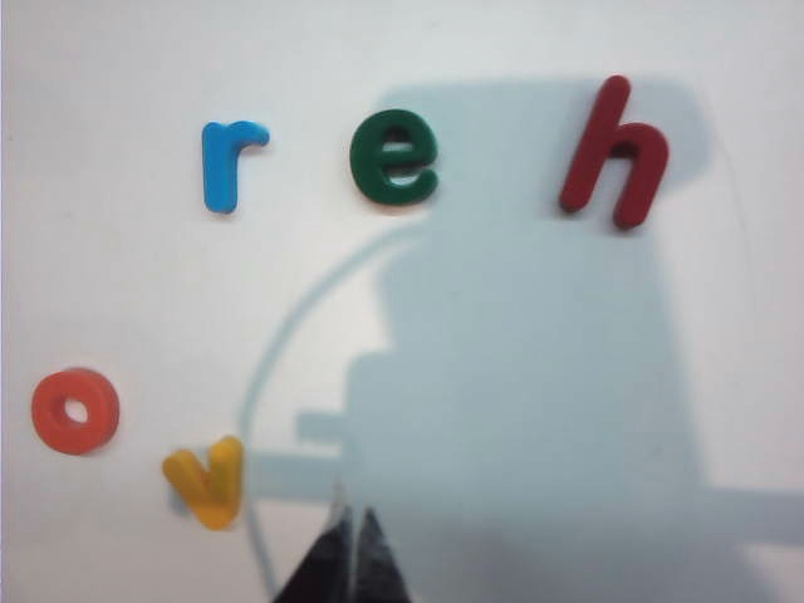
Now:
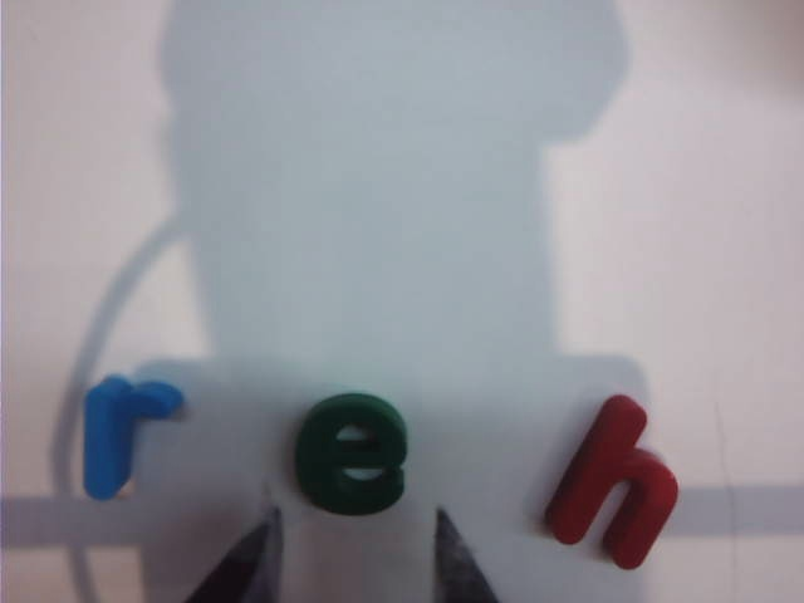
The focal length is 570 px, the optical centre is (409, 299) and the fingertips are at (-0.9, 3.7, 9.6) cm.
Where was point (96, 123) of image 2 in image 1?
out of view
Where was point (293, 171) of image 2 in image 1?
out of view
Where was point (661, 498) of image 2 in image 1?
[653, 155]
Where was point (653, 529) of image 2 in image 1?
[651, 186]
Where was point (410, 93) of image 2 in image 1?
out of view
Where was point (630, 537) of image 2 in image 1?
[629, 196]
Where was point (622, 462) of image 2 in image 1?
[613, 129]
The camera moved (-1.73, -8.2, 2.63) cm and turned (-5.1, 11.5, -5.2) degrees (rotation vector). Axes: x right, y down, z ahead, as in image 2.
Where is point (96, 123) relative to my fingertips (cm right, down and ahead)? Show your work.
Same point in image 1: out of view, so can't triangulate
Depth ≈ 10.6 cm
Right of the camera = (x - centre x) × depth / focal length = (96 - 409) × 10.6 / 570 = -5.8 cm
Down from the camera = (y - centre y) × depth / focal length = (123 - 299) × 10.6 / 570 = -3.3 cm
From the fingertips = (right, down, depth) - fingertips = (-5.8, -3.3, 10.6) - (-0.9, 3.7, 9.6) = (-4.9, -7.0, 1.0) cm
Would the fingertips close on that exact spot? no
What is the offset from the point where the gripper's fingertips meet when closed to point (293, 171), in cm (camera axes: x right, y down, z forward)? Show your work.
Same point in image 1: out of view, so can't triangulate
Depth ≈ 10.9 cm
Right of the camera = (x - centre x) × depth / focal length = (293 - 409) × 10.9 / 570 = -2.2 cm
Down from the camera = (y - centre y) × depth / focal length = (171 - 299) × 10.9 / 570 = -2.4 cm
From the fingertips = (right, down, depth) - fingertips = (-2.2, -2.4, 10.9) - (-0.9, 3.7, 9.6) = (-1.3, -6.1, 1.3) cm
Would the fingertips close on that exact spot? no
